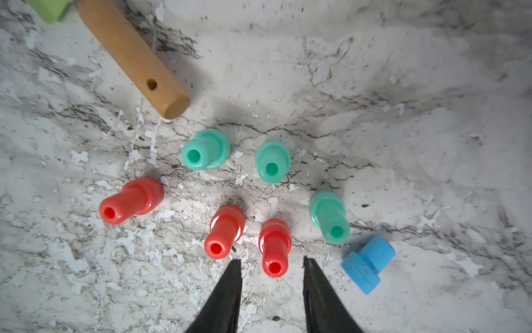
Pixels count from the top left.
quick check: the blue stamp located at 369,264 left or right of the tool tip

It's right for the blue stamp located at 369,264.

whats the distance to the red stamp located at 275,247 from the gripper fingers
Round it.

0.03 m from the fingertips.

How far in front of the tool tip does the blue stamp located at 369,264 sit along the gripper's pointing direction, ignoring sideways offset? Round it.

Roughly 0.03 m.

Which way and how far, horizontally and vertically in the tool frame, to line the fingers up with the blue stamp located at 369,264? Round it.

It's 0.08 m to the right and 0.04 m down.

